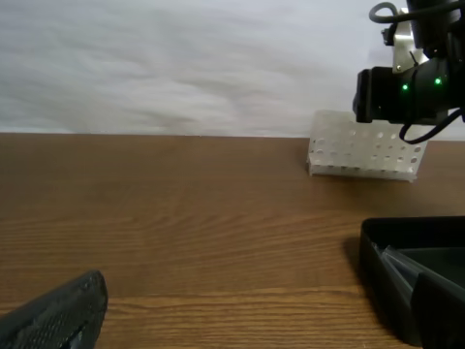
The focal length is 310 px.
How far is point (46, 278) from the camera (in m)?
0.31
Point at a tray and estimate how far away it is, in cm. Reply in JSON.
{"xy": [390, 237], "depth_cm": 37.1}
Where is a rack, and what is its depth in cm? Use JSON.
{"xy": [360, 154], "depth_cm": 50.8}
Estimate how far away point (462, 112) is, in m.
0.30
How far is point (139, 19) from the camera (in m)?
0.52
